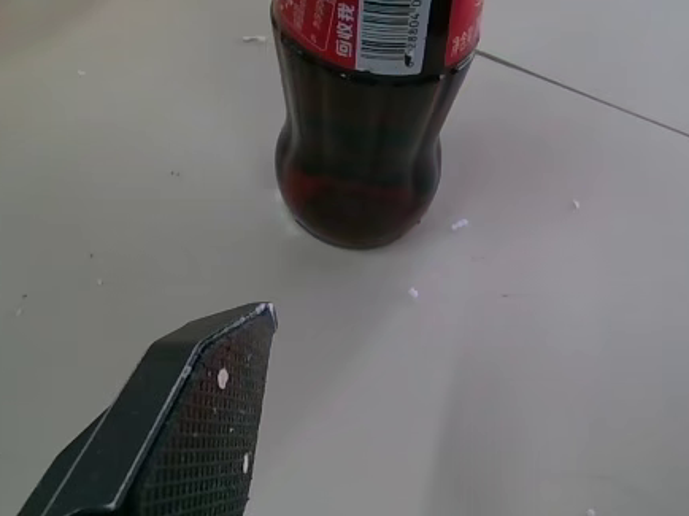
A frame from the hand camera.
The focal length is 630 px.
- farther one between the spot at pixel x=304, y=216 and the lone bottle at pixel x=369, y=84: spot at pixel x=304, y=216
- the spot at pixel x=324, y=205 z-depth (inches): 8
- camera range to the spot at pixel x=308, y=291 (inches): 9
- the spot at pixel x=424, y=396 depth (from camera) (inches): 8
